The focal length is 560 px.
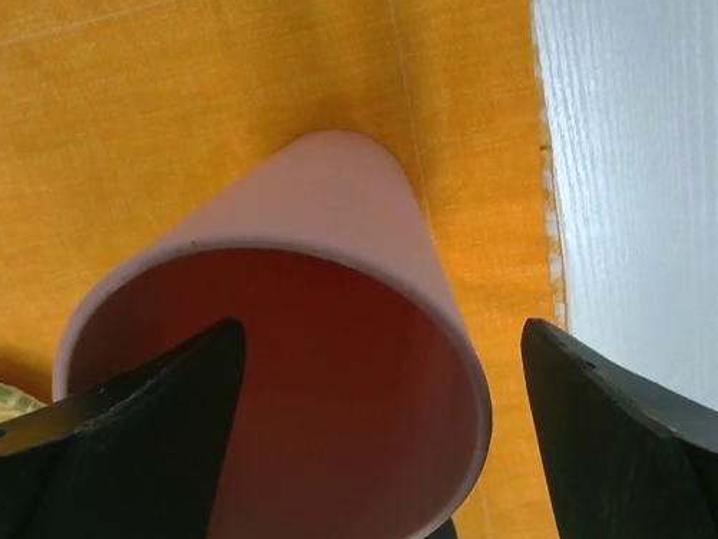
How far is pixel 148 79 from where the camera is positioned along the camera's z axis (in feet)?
0.682

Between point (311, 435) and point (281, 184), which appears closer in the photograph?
point (281, 184)

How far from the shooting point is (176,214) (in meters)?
0.230

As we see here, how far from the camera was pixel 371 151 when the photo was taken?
19.2 cm

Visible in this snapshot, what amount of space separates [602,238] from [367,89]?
0.115 m

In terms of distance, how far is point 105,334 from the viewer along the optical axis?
0.380ft

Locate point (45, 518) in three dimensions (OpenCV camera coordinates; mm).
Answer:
(-36, 28, 67)

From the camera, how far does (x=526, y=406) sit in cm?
26.8

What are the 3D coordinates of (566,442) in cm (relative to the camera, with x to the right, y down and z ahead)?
(4.2, 3.5, 11.2)

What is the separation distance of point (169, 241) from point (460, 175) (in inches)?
5.64

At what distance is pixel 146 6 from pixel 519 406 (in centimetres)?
23.0

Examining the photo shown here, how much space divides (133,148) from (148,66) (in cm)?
3.2

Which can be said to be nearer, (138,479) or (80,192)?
(138,479)

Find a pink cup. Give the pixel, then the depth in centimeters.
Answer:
(310,205), 11.3 centimeters

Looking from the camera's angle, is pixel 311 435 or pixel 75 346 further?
pixel 311 435

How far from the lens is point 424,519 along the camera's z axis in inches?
4.90

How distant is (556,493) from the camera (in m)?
0.119

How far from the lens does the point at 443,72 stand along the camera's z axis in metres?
0.201
